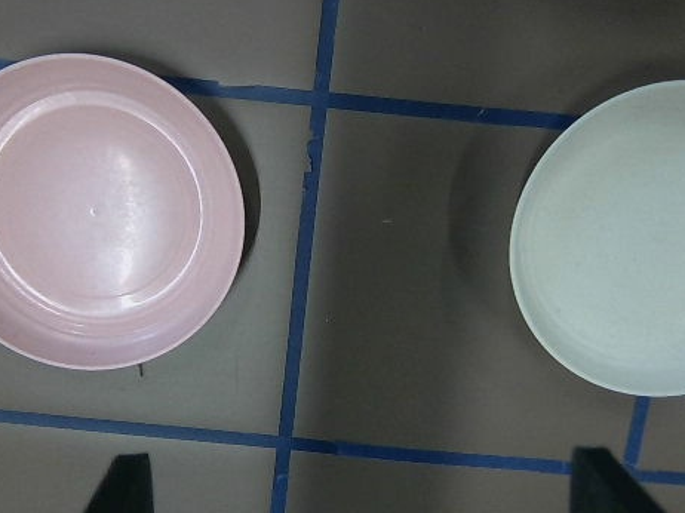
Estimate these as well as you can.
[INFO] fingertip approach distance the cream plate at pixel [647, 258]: 0.291 meters
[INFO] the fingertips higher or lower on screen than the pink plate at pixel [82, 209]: lower
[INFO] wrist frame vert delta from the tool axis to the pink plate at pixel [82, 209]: up: 0.030 meters
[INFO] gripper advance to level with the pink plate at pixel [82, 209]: 0.297 meters
